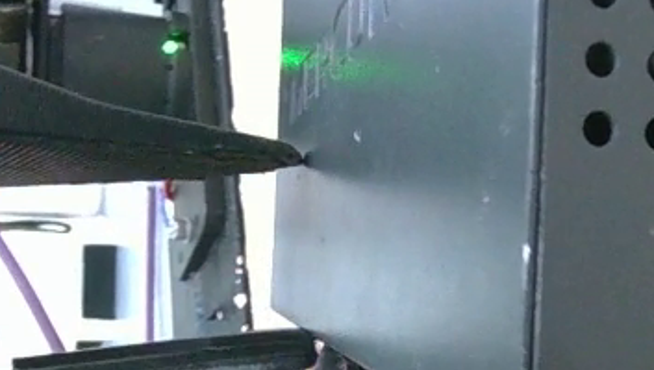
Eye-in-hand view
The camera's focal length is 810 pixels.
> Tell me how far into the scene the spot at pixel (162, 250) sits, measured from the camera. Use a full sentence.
The distance from the camera to the spot at pixel (162, 250) comes out to 20 inches.
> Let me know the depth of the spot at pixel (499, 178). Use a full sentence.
Along the camera's viewing axis, the spot at pixel (499, 178) is 3 inches out.
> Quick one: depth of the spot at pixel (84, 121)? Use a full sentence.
In camera coordinates, the spot at pixel (84, 121) has a depth of 5 inches.
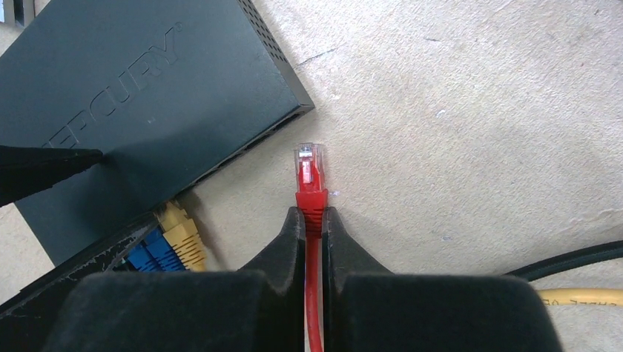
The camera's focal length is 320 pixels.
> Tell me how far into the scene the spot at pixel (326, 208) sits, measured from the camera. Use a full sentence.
The distance from the camera to the spot at pixel (326, 208) comes out to 6 inches.
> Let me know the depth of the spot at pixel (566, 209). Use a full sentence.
Along the camera's viewing axis, the spot at pixel (566, 209) is 5 inches out.
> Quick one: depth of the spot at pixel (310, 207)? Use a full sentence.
In camera coordinates, the spot at pixel (310, 207) has a depth of 6 inches.
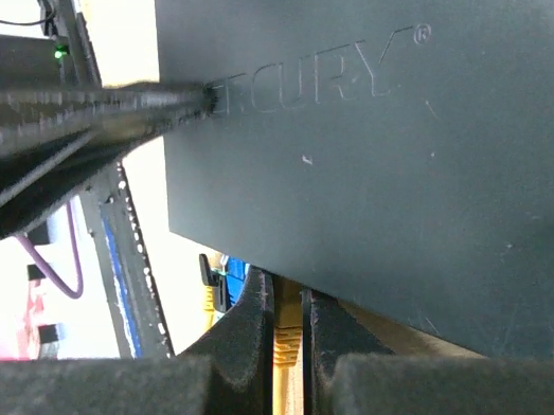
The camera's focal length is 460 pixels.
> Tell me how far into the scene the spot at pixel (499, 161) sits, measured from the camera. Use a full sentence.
The distance from the camera to the spot at pixel (499, 161) comes out to 3 inches.
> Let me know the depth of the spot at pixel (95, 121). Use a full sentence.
Along the camera's viewing axis, the spot at pixel (95, 121) is 5 inches out.
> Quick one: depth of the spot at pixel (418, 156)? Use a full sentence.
In camera coordinates, the spot at pixel (418, 156) has a depth of 3 inches.
